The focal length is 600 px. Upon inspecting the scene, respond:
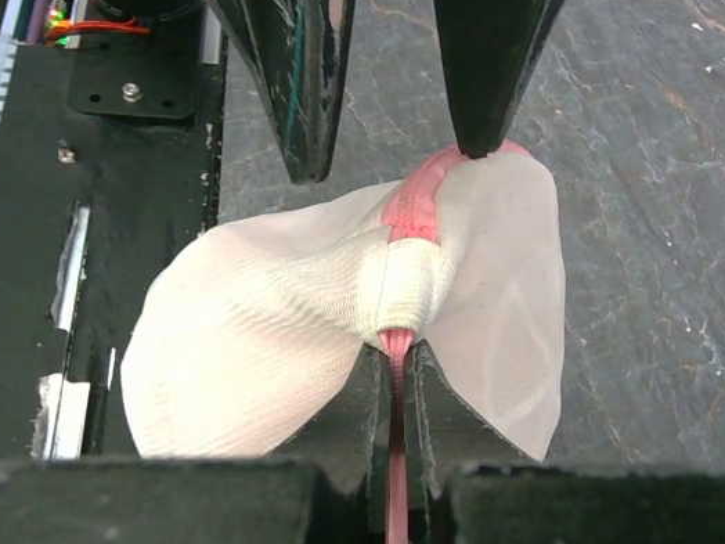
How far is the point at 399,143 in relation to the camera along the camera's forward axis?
1.277 feet

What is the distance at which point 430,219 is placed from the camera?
5.72 inches

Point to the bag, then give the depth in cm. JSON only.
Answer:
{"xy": [267, 324], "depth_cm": 16.9}

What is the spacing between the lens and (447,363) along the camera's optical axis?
0.159 meters

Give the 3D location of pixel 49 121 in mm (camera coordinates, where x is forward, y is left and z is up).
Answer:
(354, 177, 86)

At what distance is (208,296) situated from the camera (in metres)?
0.186

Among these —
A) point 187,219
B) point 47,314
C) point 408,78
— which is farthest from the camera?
point 408,78

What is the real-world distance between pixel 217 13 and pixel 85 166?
0.238 metres

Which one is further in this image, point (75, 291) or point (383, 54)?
point (383, 54)

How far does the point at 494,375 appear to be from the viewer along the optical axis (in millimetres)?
171

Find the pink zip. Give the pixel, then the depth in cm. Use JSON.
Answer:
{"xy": [396, 353], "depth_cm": 12.8}

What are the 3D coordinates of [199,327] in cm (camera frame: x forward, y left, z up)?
(18.7, 4.9, -1.7)

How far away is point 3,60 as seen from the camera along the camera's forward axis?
1.214 feet

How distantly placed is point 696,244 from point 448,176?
307 mm

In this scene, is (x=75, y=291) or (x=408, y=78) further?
(x=408, y=78)

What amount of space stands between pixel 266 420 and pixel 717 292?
330mm

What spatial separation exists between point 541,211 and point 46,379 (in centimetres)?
24.2

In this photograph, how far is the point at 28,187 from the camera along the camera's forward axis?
1.098 feet

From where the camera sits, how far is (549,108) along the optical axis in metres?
0.422
